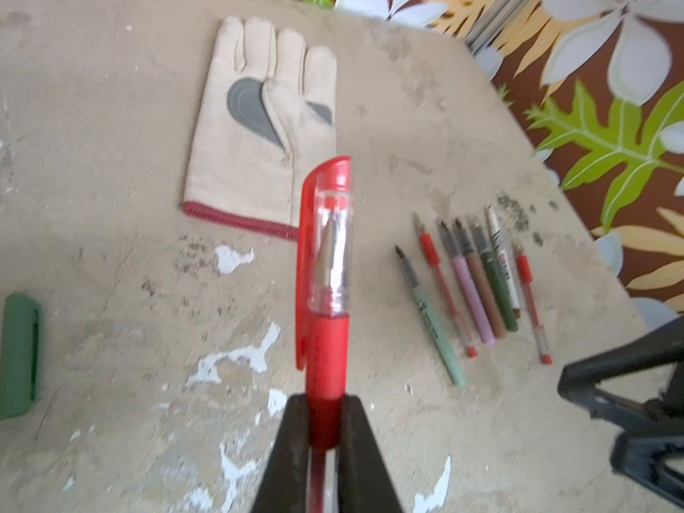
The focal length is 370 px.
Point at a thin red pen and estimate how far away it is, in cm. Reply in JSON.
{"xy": [523, 261], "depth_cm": 43.3}
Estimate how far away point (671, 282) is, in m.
0.54
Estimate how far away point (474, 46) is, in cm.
73.8
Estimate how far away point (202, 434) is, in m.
0.22
